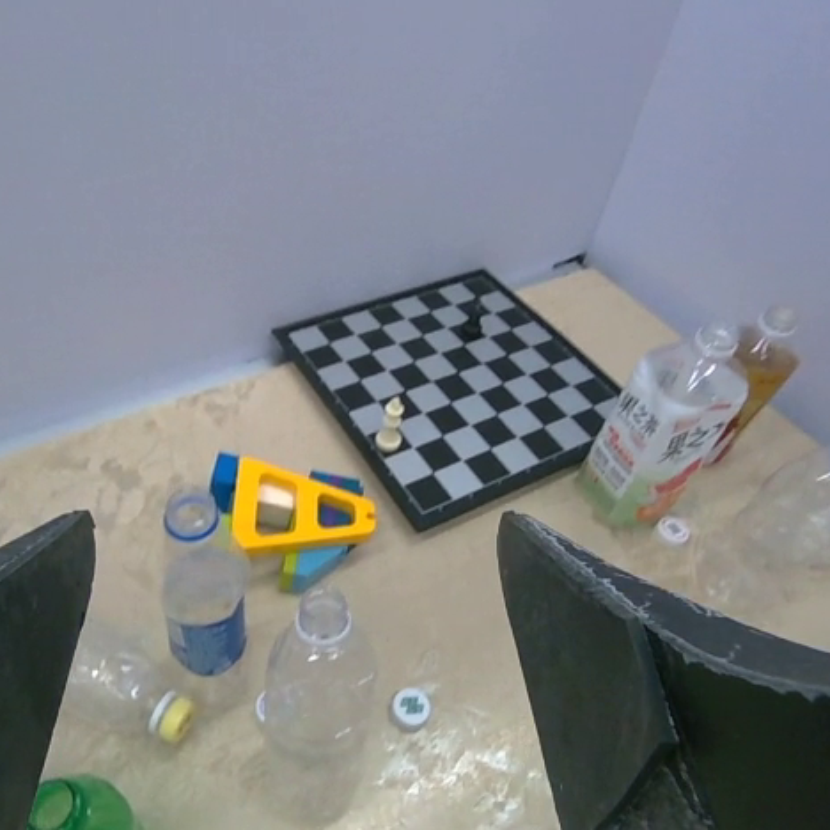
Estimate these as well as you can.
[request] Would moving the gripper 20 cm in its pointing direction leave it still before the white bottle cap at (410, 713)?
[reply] No
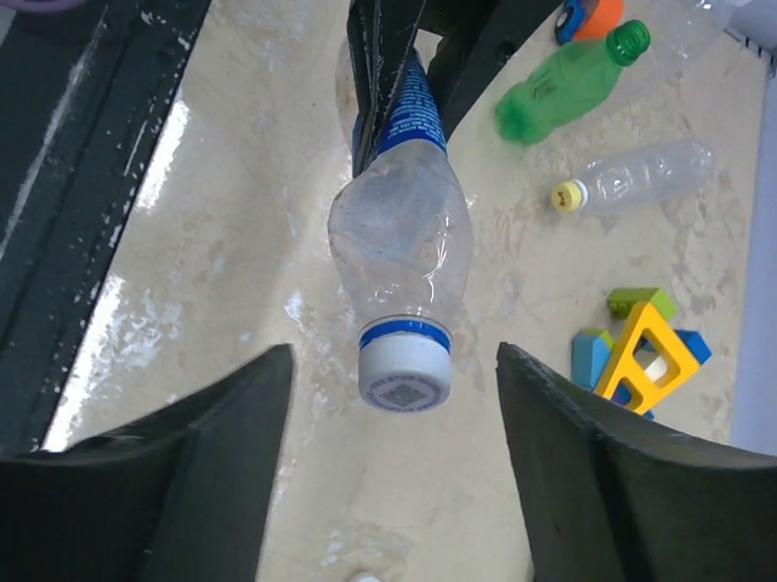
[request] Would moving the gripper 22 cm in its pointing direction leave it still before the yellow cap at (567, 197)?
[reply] Yes
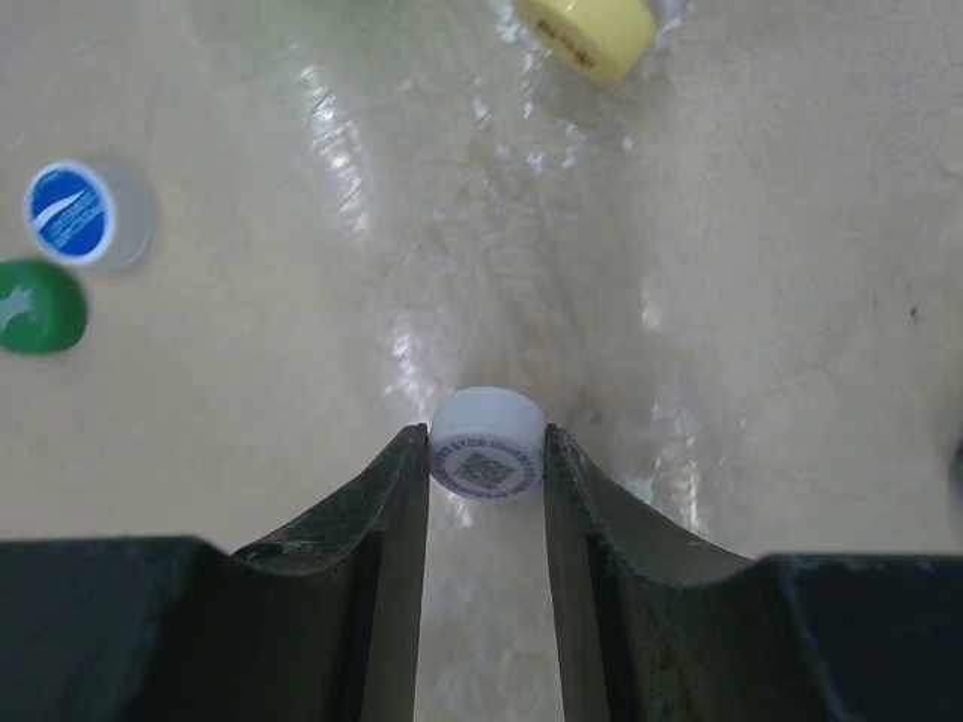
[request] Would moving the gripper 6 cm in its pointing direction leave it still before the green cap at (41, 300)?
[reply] No
